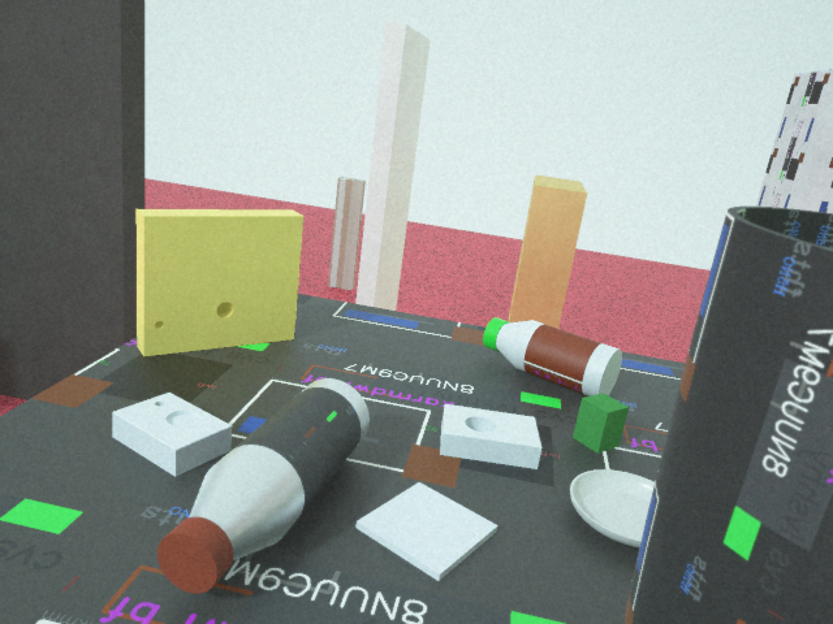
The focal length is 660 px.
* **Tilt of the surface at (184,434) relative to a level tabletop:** 0°
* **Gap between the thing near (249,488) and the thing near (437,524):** 1.0 inches
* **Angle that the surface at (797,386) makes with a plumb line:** 1°
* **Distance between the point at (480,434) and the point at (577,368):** 5.8 inches
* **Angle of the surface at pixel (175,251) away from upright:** 0°
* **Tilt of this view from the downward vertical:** 71°
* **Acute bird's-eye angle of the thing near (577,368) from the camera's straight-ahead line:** 56°
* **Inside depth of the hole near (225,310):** 0.4 inches
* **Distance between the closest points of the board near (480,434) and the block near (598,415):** 1.3 inches
